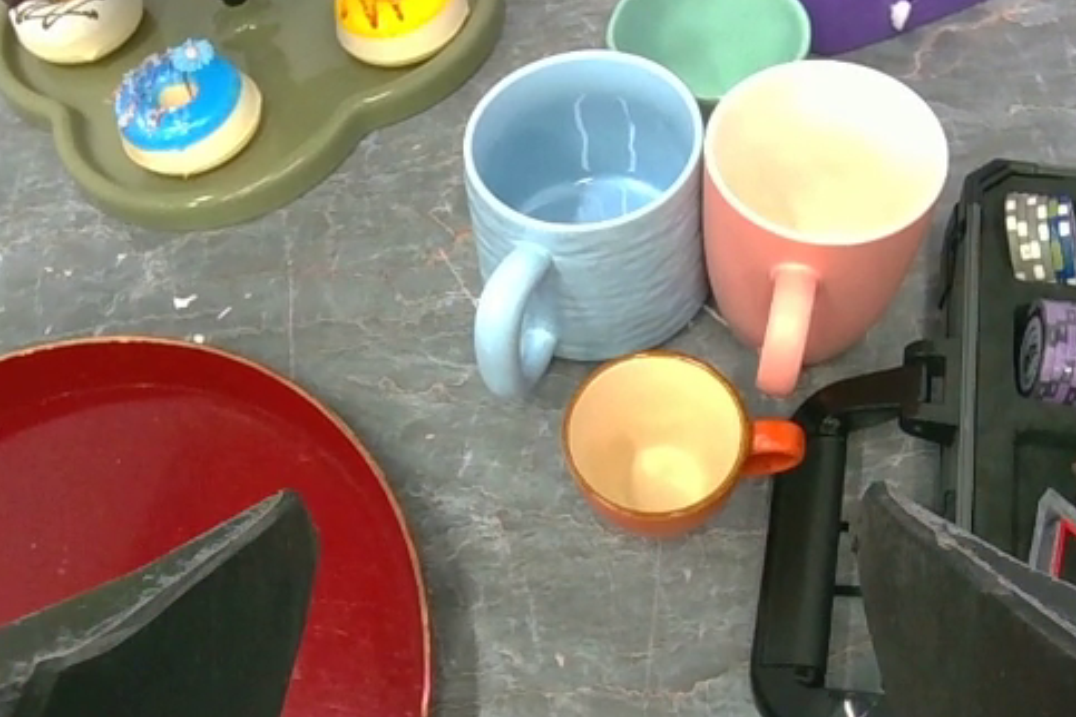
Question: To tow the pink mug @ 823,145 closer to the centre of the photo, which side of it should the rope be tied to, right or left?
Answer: Left

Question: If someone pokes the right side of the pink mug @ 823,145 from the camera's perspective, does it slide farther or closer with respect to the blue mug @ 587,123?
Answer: Closer

